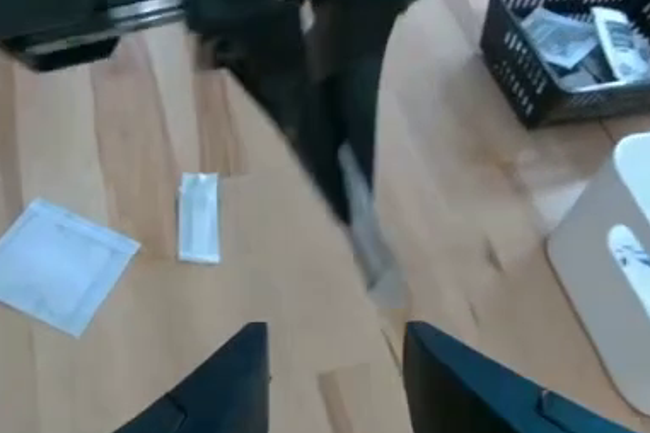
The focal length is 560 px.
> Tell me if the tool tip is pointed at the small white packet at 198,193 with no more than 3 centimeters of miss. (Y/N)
N
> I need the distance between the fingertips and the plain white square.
22.5 centimeters
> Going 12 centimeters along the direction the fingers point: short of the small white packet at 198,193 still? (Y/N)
Y
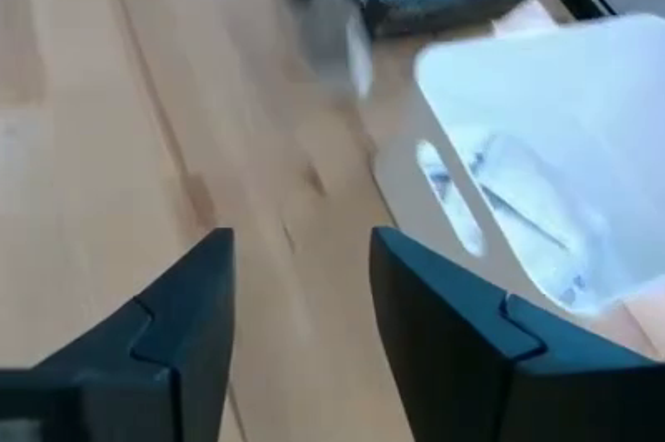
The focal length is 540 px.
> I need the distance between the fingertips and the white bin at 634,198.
32.2 centimeters
